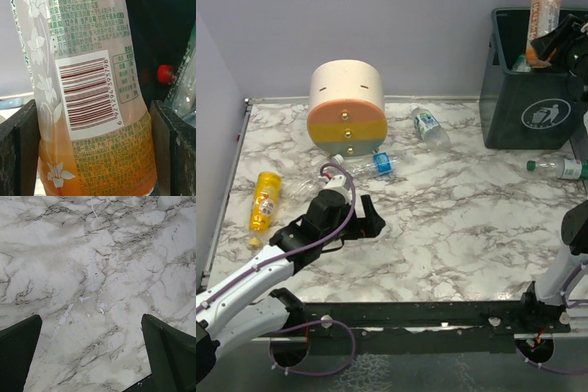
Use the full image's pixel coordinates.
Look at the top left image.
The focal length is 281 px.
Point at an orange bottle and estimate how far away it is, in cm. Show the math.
Pixel: (83, 43)
Opposite edges: (27, 68), (132, 49)
Apparent size = sqrt((132 - 27)**2 + (68 - 49)**2) = 107 px
True size ~ 4.6 cm
Depth = focal length * true size / apparent size = 281 * 4.6 / 107 = 12.1 cm
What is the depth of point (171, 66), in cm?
48.4
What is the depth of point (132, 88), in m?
0.120
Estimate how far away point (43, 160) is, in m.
0.118
